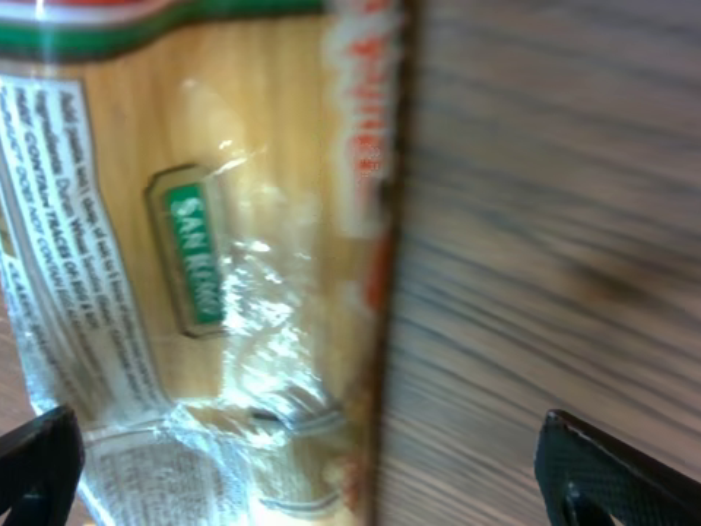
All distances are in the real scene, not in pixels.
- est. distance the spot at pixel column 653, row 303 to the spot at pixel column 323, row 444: 9 cm.
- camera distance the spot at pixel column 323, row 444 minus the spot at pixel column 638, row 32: 4 cm.
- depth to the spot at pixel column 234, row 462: 13 cm.
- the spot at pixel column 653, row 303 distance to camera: 11 cm.
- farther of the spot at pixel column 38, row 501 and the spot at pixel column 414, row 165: The spot at pixel column 414, row 165.
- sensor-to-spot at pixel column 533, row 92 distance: 10 cm.
